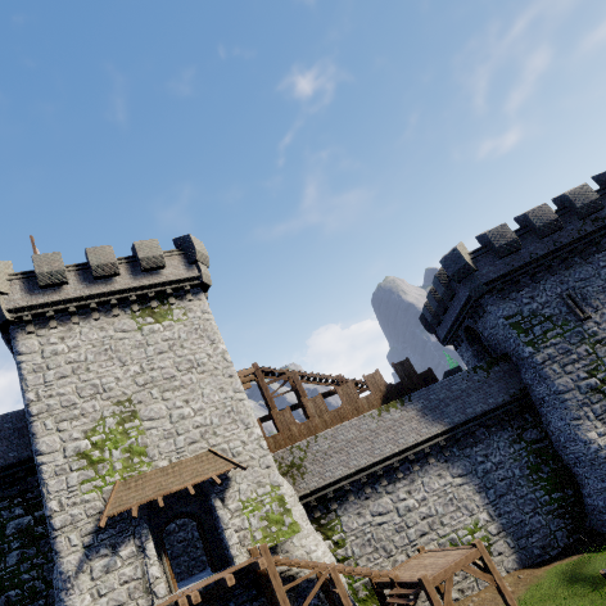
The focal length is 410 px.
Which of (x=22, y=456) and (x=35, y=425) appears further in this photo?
(x=22, y=456)

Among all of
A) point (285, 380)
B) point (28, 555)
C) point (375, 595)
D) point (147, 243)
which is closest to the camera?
point (28, 555)

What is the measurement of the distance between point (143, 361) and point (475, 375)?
62.3 ft

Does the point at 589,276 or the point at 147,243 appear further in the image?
the point at 589,276

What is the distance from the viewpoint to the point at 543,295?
82.9 feet

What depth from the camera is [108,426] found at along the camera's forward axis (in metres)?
17.4

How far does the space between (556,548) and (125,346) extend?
24.4 m

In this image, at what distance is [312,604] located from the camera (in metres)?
16.0

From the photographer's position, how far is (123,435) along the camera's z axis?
17456 millimetres

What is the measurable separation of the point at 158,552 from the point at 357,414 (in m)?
12.7

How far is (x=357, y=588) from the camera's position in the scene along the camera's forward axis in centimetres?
1927

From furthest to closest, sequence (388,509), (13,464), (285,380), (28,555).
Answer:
1. (285,380)
2. (388,509)
3. (13,464)
4. (28,555)

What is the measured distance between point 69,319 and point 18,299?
8.00ft

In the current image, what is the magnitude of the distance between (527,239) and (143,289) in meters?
22.5

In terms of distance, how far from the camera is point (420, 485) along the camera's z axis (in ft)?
72.3

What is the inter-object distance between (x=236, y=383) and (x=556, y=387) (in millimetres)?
17230

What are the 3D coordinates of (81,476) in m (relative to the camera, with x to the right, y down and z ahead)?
(-9.39, 7.39, 15.94)

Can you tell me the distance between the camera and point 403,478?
72.7 ft

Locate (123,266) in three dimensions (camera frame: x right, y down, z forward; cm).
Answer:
(-986, -192, 2194)

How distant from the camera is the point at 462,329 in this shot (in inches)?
1210

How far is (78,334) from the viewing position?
764 inches

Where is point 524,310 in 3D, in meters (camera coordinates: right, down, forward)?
(12.62, 0.60, 25.07)

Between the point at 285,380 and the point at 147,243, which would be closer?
the point at 147,243
